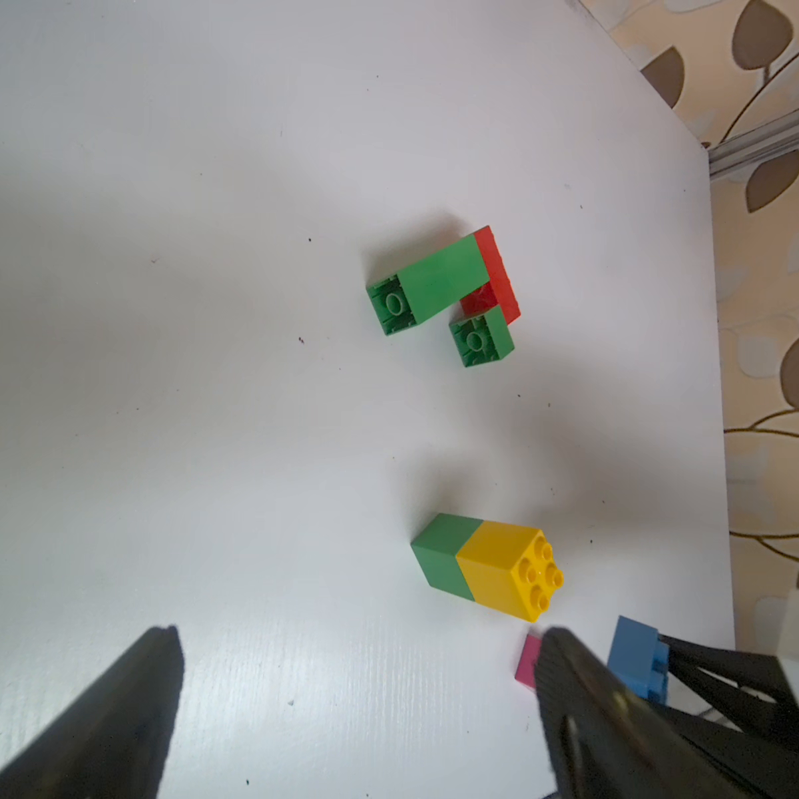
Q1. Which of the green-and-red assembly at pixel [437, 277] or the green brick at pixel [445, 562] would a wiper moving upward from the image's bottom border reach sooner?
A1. the green brick

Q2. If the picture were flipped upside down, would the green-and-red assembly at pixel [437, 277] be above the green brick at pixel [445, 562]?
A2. no

